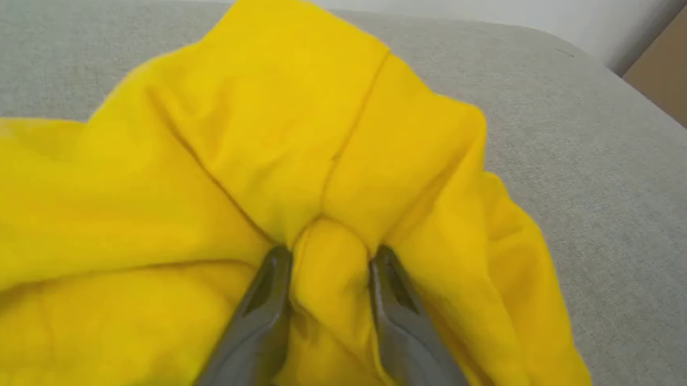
* **camera-to-spot at (x=392, y=29) distance:** 0.340 m
* **the spot at (x=610, y=140) camera range:** 0.292 m
* **viewer distance to the spot at (x=29, y=36):** 0.200 m
* **sensor-to-spot at (x=52, y=102) distance:** 0.165 m
* **deeper of the spot at (x=556, y=50) and the spot at (x=40, y=76):** the spot at (x=556, y=50)
* **the spot at (x=615, y=0) distance from lens:** 0.761 m
